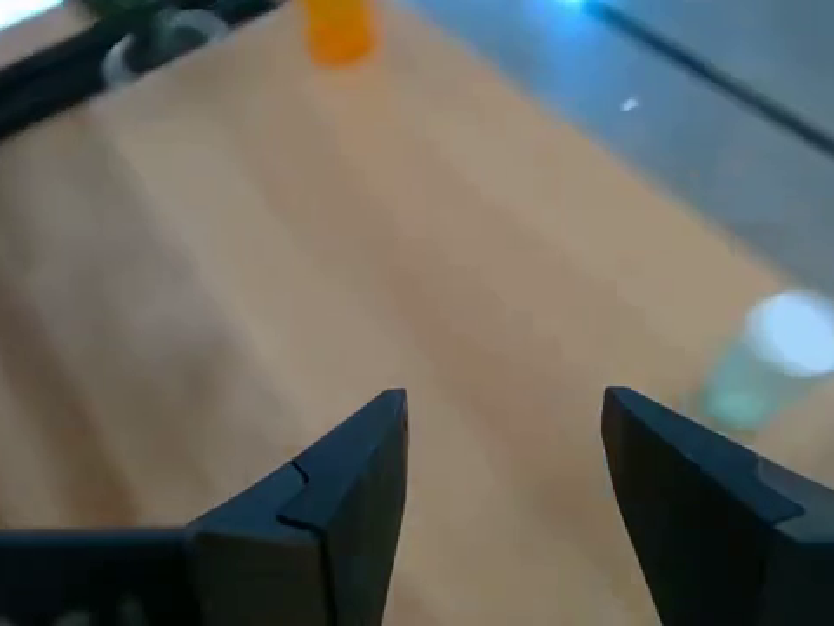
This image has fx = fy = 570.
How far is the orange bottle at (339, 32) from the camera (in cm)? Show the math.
Actual span ≈ 3.7 cm
Edge pixels: (306, 32), (372, 32)
Apparent span = 372 − 306 = 66 px
Depth = focal length × actual span ÷ apparent span = 570 × 3.7 ÷ 66 = 32.0 cm
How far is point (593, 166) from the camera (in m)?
0.277
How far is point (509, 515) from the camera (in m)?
0.200
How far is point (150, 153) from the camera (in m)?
0.303
